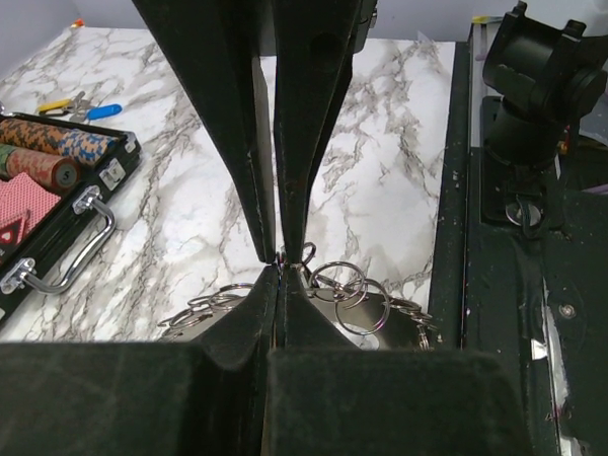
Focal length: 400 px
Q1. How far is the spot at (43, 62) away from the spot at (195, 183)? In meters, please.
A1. Straight line: 0.46 m.

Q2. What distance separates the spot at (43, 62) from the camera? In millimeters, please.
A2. Maybe 670 mm.

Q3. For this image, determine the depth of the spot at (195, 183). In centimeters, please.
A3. Roughly 45 cm.

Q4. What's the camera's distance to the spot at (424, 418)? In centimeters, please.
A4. 3 cm, roughly.

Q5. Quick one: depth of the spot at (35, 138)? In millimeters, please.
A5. Somewhere near 457 mm.

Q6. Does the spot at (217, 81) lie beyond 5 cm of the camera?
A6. yes

